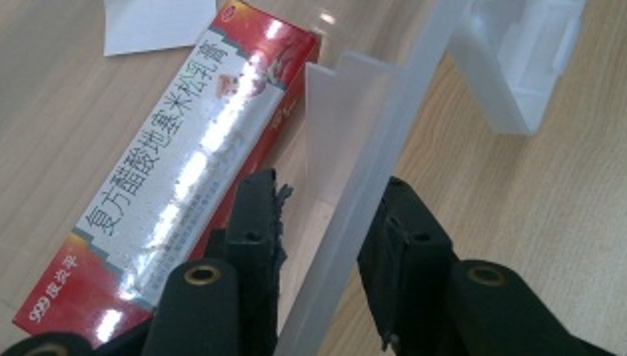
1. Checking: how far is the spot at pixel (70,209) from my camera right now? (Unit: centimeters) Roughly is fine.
The spot at pixel (70,209) sits about 17 cm away.
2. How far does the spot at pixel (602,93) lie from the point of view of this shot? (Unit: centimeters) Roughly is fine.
I'd estimate 19 cm.
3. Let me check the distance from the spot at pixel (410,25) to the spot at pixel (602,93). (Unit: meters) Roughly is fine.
About 0.09 m.
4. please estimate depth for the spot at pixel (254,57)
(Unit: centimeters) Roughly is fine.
The depth is 16 cm.
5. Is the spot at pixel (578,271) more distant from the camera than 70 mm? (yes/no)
Yes.
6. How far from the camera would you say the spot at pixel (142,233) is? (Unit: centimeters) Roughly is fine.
Approximately 14 cm.
